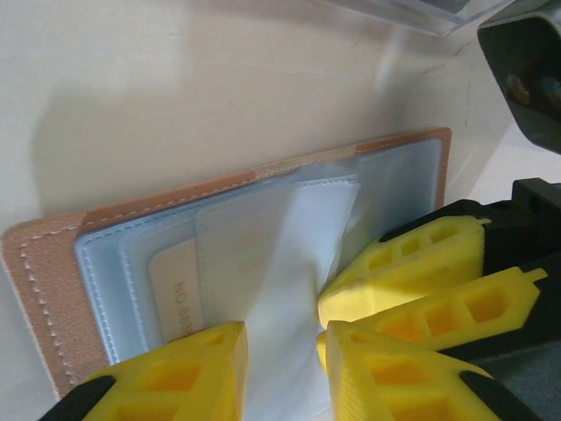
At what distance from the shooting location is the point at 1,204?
69 millimetres

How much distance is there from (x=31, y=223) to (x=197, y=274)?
0.042 m

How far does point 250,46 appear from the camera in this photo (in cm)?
9.0

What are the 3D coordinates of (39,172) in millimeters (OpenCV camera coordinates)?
(-50, -8, 71)

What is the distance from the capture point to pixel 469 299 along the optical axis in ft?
0.290

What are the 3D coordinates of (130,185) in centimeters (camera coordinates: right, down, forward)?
(-3.6, -0.6, 8.2)

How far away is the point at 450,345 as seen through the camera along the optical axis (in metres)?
0.079

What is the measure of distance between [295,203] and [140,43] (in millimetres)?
61

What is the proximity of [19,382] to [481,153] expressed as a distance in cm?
20.8

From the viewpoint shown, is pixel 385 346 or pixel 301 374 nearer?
pixel 385 346

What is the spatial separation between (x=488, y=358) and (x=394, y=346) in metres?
0.020

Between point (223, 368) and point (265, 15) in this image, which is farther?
point (265, 15)

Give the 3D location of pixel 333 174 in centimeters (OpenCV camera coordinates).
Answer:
(1.8, -1.2, 11.9)

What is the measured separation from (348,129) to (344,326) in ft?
0.219

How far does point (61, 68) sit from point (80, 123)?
1.1 cm

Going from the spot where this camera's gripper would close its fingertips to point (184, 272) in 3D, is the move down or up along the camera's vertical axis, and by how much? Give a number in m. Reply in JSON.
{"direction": "up", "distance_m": 0.018}

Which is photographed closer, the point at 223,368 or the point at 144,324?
the point at 223,368

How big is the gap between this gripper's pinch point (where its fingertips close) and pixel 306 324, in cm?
3.9

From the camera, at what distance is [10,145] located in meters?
0.067

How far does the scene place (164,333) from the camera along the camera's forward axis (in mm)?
97

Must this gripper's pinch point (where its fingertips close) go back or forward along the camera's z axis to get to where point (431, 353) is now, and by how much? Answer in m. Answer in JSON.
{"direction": "back", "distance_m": 0.023}

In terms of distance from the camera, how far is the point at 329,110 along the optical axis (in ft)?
0.367

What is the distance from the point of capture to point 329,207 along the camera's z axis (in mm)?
120

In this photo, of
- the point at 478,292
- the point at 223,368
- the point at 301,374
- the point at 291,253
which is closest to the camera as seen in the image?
the point at 223,368

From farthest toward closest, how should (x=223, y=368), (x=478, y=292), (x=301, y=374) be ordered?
1. (x=301, y=374)
2. (x=478, y=292)
3. (x=223, y=368)

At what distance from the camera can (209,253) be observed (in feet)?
0.322

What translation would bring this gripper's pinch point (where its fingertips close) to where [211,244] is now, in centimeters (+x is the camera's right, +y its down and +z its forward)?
(-2.1, -2.5, 0.4)
